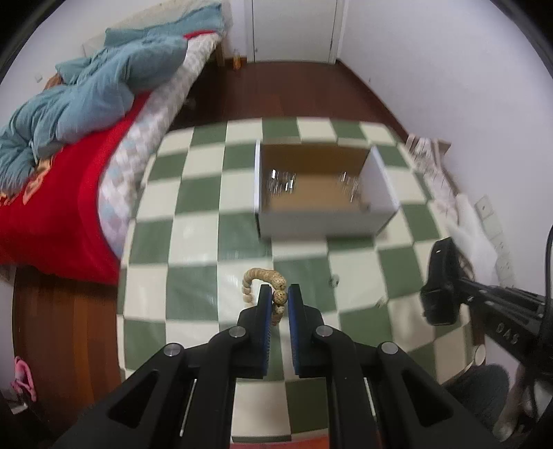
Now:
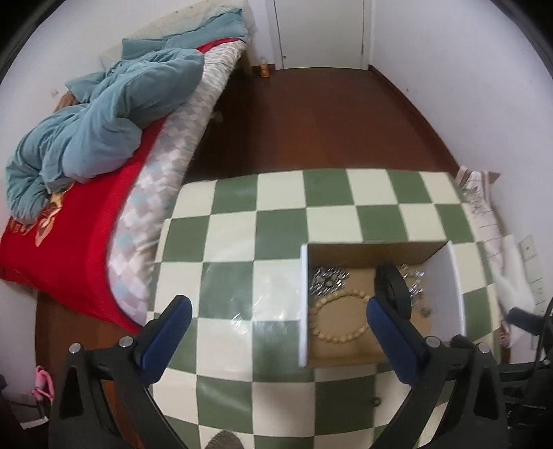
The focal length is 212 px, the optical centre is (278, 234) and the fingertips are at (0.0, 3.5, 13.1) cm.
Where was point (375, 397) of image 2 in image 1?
[332, 277]
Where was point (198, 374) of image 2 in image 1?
[170, 266]
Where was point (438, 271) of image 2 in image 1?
[370, 177]
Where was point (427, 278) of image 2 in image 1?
[362, 185]
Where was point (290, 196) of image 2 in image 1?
[251, 132]
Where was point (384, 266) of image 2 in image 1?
[326, 173]
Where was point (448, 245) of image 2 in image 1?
[372, 151]
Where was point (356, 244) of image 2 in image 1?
[296, 142]
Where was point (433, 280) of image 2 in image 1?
[367, 185]
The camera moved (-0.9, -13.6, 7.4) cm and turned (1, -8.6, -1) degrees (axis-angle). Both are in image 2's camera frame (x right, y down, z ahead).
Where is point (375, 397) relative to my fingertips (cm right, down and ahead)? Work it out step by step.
In image 1: (332, 277)
Lens distortion: too large to triangulate
Depth by eye ~ 18.2 cm
Right of the camera ~ 11.8 cm
Down from the camera ~ 20.0 cm
Offset = (right, down, depth) - fingertips = (11.8, 20.0, 18.2) - (0.0, 3.5, 13.1) = (11.8, 16.5, 5.1) cm
Would closing now pinch that exact spot? no
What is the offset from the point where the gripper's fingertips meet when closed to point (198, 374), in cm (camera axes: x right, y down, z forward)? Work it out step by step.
In image 1: (170, 266)
Lens distortion: too large to triangulate
Depth by eye ~ 21.8 cm
Right of the camera ~ -10.4 cm
Down from the camera ~ 18.3 cm
Offset = (right, down, depth) - fingertips = (-10.4, 18.3, 21.8) - (0.0, 3.5, 13.1) = (-10.4, 14.8, 8.7) cm
Would closing now pinch that exact spot? no
